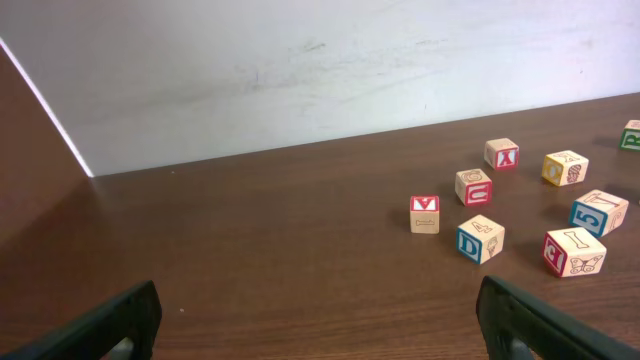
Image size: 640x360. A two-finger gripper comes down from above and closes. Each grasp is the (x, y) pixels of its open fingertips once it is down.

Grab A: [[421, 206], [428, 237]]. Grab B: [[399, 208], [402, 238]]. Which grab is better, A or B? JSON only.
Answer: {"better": "A", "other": "slips"}

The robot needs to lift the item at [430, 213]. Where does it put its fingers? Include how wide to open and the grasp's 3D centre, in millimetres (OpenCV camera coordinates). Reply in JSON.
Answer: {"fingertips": [[402, 220], [448, 221]], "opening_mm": 51, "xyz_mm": [119, 46, 367]}

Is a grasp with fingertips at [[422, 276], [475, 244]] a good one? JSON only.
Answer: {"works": false, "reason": "finger_hits_object"}

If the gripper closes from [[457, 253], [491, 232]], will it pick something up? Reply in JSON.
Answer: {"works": true}

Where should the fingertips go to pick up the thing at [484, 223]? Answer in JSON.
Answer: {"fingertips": [[462, 260], [507, 239]]}

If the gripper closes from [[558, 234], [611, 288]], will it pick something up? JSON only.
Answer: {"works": true}

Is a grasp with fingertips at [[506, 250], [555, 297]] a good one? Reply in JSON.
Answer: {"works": false, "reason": "misses"}

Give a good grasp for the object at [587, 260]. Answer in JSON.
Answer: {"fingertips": [[535, 241], [591, 285]]}

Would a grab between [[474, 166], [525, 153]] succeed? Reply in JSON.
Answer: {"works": true}

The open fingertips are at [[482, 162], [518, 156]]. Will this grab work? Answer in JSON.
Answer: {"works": true}

